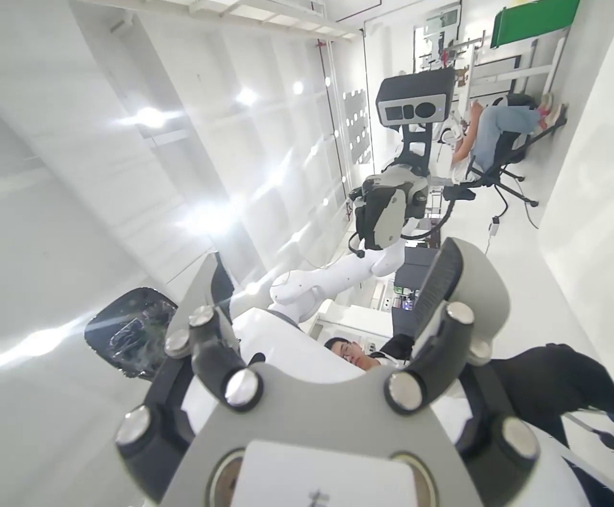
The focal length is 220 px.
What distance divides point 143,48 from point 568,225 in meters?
4.928

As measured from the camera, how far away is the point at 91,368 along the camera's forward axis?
8.188ft

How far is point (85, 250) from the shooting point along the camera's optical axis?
3.239 meters

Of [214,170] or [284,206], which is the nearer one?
[214,170]

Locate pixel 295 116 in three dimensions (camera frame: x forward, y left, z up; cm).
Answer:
(512.2, 71.4, 290.5)

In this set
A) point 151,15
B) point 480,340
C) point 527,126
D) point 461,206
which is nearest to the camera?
point 480,340

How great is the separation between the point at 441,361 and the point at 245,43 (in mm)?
5647

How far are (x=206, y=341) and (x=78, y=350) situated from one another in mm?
3858

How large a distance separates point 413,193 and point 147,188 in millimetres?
4589

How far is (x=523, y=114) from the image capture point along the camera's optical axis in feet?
5.929

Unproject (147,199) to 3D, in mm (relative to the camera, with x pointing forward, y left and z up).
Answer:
(3577, 2980, 632)

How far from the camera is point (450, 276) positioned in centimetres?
8.0

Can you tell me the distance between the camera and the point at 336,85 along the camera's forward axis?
18.732ft

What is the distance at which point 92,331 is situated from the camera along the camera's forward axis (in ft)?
1.459

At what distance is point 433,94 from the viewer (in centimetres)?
18.8

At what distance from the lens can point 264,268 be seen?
4.822m

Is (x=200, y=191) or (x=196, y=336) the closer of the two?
(x=196, y=336)

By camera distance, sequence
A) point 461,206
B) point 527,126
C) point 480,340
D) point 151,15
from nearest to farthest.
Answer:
point 480,340
point 527,126
point 151,15
point 461,206

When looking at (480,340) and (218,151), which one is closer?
(480,340)

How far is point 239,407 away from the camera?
0.177 feet

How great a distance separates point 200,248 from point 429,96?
4.863 metres

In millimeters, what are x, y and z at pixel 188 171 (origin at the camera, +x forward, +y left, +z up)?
(3907, 2506, 1202)

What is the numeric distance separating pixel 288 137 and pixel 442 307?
5.559m
